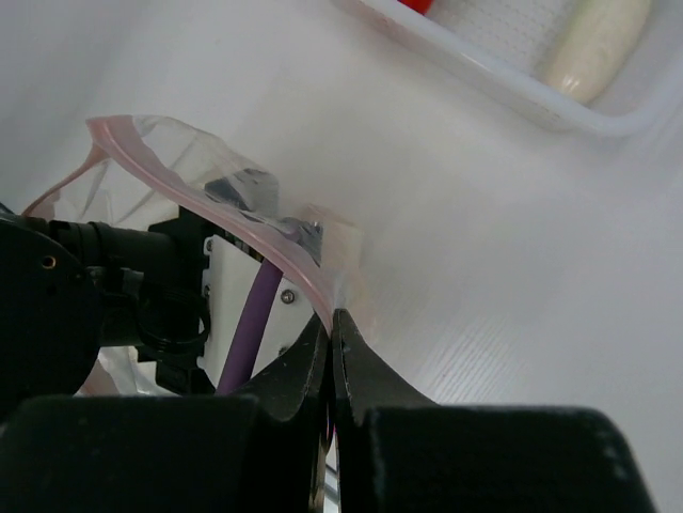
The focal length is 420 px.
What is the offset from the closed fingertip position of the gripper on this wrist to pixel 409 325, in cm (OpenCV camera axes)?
(6.7, 4.1, 24.0)

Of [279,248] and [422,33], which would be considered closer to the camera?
[279,248]

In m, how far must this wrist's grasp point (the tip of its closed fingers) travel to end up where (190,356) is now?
0.092

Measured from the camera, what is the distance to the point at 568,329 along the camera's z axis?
0.372 metres

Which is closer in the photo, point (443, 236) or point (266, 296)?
point (266, 296)

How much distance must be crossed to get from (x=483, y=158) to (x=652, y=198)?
0.502 ft

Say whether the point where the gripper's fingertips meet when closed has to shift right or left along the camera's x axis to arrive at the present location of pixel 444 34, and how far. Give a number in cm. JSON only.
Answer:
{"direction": "right", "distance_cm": 7.8}

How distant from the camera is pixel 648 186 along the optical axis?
14.72 inches

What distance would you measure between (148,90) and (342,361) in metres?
0.447

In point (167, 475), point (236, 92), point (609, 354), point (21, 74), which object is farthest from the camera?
point (21, 74)

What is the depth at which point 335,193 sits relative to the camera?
407mm

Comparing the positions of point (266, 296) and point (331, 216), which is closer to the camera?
point (266, 296)

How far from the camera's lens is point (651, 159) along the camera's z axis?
1.231 ft

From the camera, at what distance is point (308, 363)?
0.094 metres

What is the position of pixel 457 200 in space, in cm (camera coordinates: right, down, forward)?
(10.9, -5.6, 39.3)

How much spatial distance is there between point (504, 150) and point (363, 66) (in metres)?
0.160

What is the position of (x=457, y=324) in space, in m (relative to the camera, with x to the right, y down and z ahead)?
(0.106, 0.059, 0.384)

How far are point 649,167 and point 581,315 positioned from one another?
14.9cm

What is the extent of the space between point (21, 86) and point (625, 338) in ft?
2.182

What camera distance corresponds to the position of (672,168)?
37.3 cm

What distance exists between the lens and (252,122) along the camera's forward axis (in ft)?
1.386

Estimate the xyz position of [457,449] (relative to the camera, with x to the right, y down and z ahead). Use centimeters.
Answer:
(0.9, 1.4, 3.2)

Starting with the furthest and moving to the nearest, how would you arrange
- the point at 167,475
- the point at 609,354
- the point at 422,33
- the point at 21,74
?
the point at 21,74 → the point at 609,354 → the point at 422,33 → the point at 167,475

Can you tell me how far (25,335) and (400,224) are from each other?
0.327 meters

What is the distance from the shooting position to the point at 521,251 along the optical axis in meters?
0.382

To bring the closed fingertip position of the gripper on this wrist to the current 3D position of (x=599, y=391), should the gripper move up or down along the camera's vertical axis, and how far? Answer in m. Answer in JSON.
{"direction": "down", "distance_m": 0.096}

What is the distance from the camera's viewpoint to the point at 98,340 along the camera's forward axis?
0.117 meters
